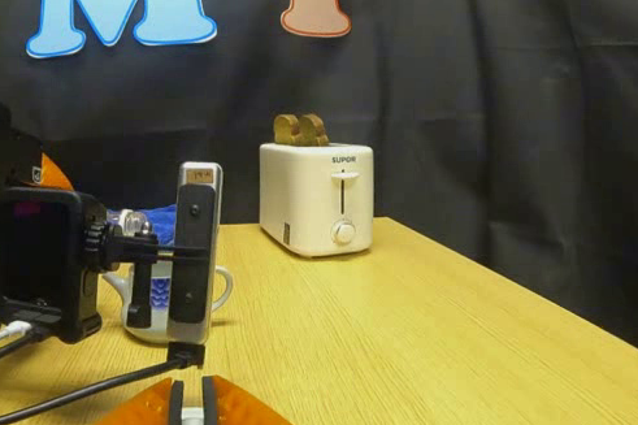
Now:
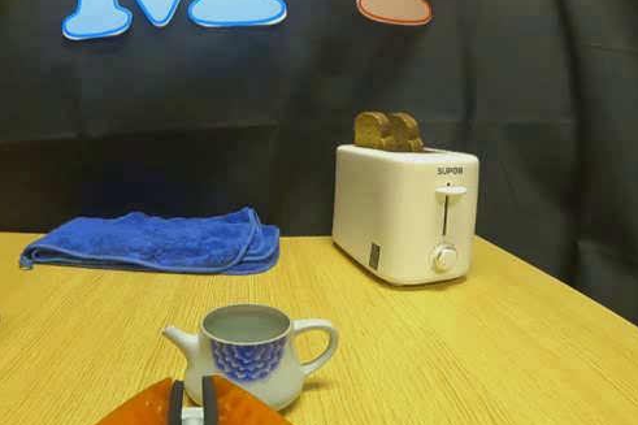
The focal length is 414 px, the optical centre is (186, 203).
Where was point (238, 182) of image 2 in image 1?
[175, 178]
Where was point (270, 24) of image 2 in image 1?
[203, 41]
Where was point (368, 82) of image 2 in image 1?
[292, 88]
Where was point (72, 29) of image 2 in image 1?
[34, 48]
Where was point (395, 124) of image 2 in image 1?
[304, 123]
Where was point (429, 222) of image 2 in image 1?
[328, 203]
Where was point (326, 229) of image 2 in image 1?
[255, 216]
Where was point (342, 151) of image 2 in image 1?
[263, 148]
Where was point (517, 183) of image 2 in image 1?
[432, 174]
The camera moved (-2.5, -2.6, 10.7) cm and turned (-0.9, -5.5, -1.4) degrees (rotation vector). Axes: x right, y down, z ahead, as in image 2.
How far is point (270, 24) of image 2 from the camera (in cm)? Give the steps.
Match in image 1: (203, 41)
Lens distortion: too large to triangulate
Estimated depth ≈ 57.0 cm
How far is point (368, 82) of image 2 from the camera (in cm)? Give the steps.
Match in image 1: (292, 88)
Lens distortion: too large to triangulate
Estimated depth ≈ 58.2 cm
